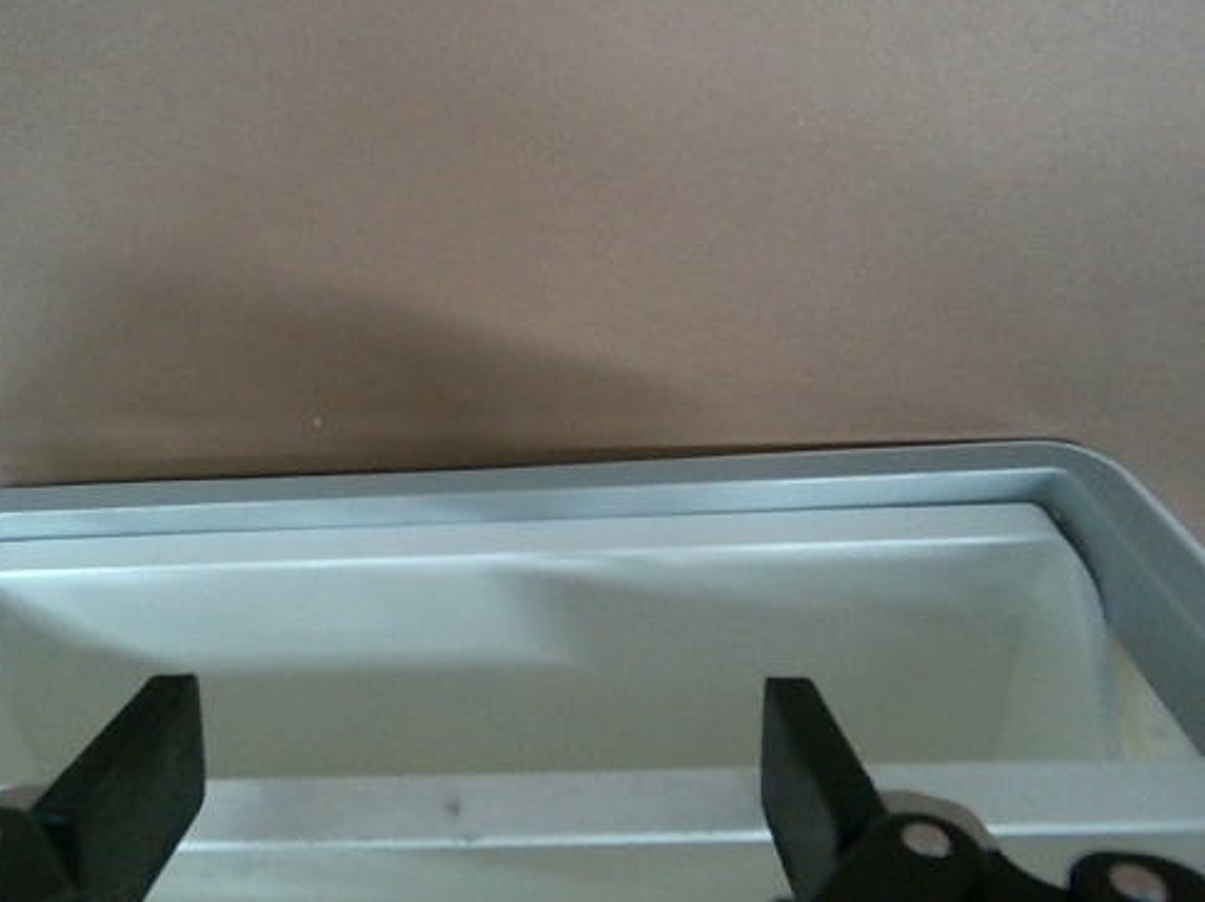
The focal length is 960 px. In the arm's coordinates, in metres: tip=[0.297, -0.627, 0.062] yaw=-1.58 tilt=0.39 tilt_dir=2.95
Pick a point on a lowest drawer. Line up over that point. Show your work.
Lowest drawer: pixel (489, 622)
Where the gripper would land: (482, 733)
Error right in the picture: about -0.004 m
Error up in the picture: about -0.013 m, ignoring height (the point only appears above the landing spot because of the viewpoint)
Picture right, in the arm's axes = (cos(yaw), sin(yaw)) = (cos(-1.58), sin(-1.58)) = (-0.009, -1.000)
Picture up, in the arm's axes = (-sin(yaw), cos(yaw)) = (1.000, -0.009)
Move = error right * picture right + error up * picture up = -0.004 * (-0.009, -1.000) + (-0.013) * (1.000, -0.009) = (-0.013, 0.004) m
Target = tip + move = (0.297, -0.627) + (-0.013, 0.004) = (0.284, -0.623) m
Distance to move = sqrt((-0.013)^2 + 0.004^2) = 0.014 m
Lined up already (within 0.02 m)? 0.014 < 0.02, so yes
